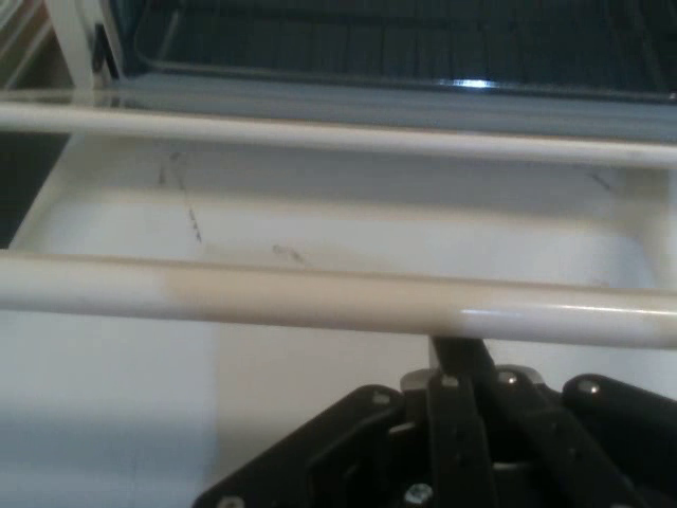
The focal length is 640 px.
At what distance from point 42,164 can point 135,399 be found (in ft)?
0.613

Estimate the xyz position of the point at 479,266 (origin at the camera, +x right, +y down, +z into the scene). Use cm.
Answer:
(8.4, 0.8, 38.4)

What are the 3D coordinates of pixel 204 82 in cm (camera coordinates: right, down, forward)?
(-8.5, -10.8, 40.6)

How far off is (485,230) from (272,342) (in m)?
0.152

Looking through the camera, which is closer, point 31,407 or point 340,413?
point 340,413

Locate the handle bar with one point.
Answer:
(318, 297)

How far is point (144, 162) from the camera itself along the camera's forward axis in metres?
0.425

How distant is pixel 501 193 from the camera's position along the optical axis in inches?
16.59

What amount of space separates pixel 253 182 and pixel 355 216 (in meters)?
0.072

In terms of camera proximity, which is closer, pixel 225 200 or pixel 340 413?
pixel 340 413

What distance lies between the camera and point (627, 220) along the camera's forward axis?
1.347 feet

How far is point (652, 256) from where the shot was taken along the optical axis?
393 millimetres

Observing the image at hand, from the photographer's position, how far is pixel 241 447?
1.041ft

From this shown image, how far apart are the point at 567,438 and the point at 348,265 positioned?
27.5 centimetres

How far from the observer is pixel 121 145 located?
434 mm

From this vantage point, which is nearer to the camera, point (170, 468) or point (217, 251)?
point (170, 468)

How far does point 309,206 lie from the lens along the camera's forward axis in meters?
0.407

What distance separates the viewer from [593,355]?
35.7cm
